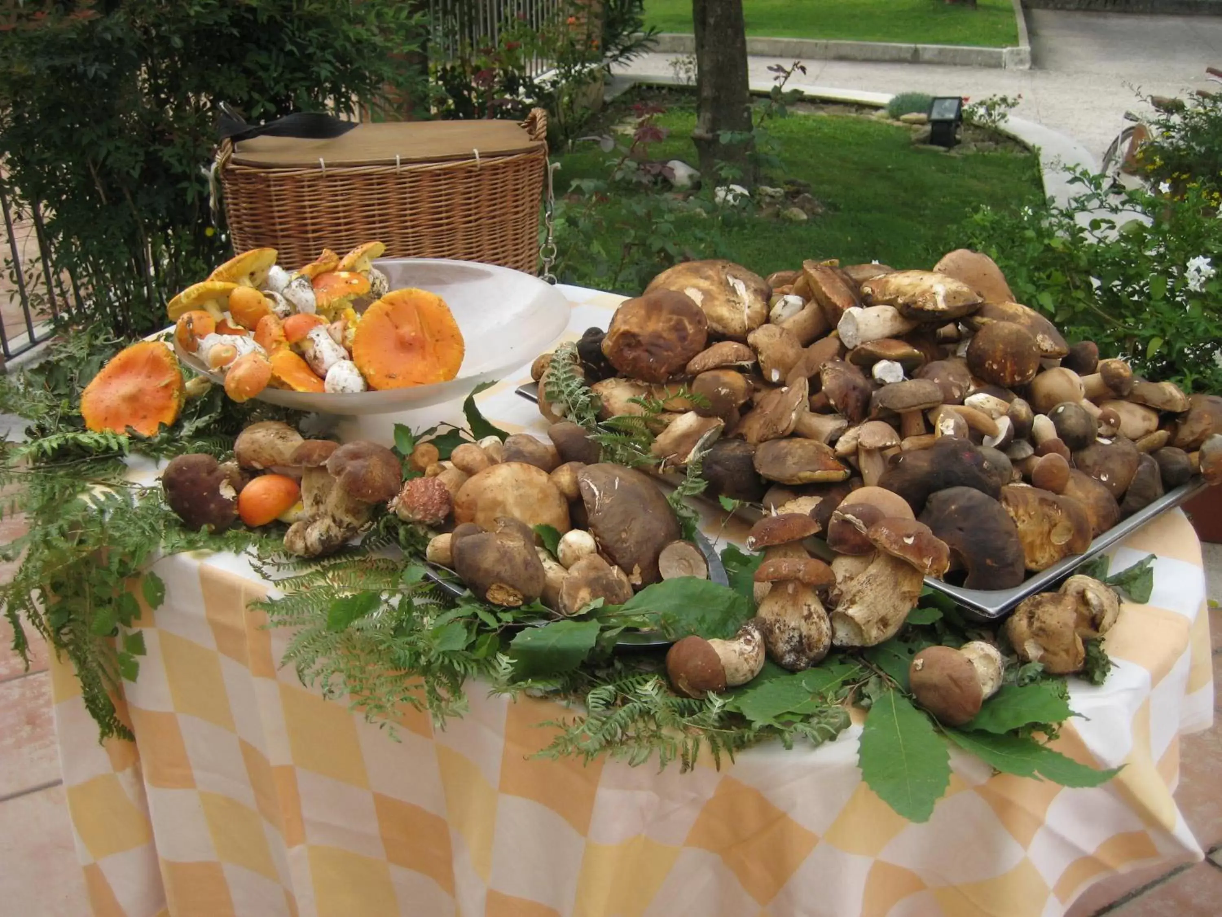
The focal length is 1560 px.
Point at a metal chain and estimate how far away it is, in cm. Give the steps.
Position in the image: (550, 226)
Endpoints: (548, 281), (550, 158)
Span in pixels = sqrt((550 - 548)^2 + (281 - 158)^2) = 123 px
Real span: about 17.3 cm
Distance = focal length * real span / span in pixels = 1560 * 17.3 / 123 = 219.4 cm
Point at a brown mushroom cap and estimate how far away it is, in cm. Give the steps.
Position in the image: (921, 295)
Endpoints: (862, 287), (980, 302)
Span in pixels = sqrt((980 - 862)^2 + (302 - 287)^2) = 119 px
Real span: about 10.7 cm
Distance = focal length * real span / span in pixels = 1560 * 10.7 / 119 = 140.3 cm
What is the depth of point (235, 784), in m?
1.46
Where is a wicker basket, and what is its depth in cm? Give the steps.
Position in the image: (392, 192)
Endpoints: (226, 195), (541, 187)
Span in pixels = sqrt((541 - 226)^2 + (195 - 187)^2) = 315 px
Real span: about 42.0 cm
Distance = focal length * real span / span in pixels = 1560 * 42.0 / 315 = 208.0 cm
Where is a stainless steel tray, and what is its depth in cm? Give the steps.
Position in the image: (1045, 578)
Endpoints: (522, 393), (1192, 495)
Span in pixels = sqrt((1192 - 522)^2 + (495 - 393)^2) = 678 px
Real span: about 54.8 cm
Distance = focal length * real span / span in pixels = 1560 * 54.8 / 678 = 126.1 cm
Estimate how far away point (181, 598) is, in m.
1.38
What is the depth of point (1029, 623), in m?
1.22
